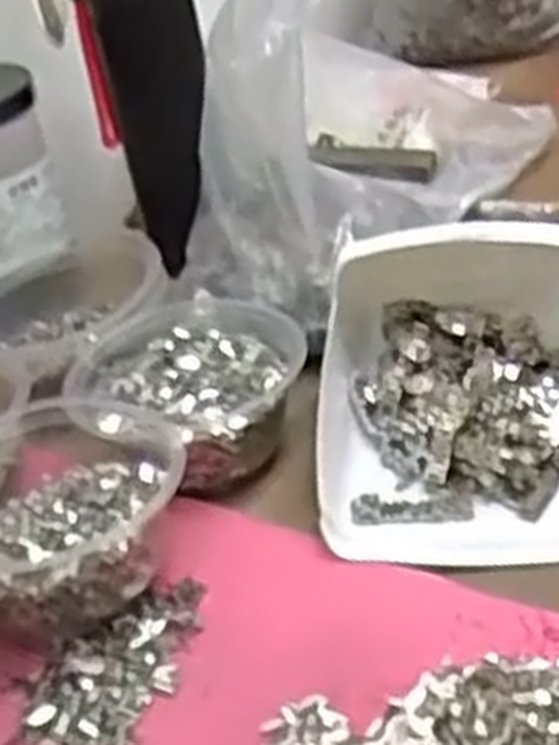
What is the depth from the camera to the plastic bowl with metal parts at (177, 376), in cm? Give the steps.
Edges: (111, 330), (272, 460)
True span parallel to the image plane ≈ 10.8 cm
Span in the image = √((272 - 111)² + (460 - 330)²) = 207 px
Focal length ≈ 1250 px
Distance = focal length · true span / span in the image = 1250 · 10.8 / 207 = 65.2 cm
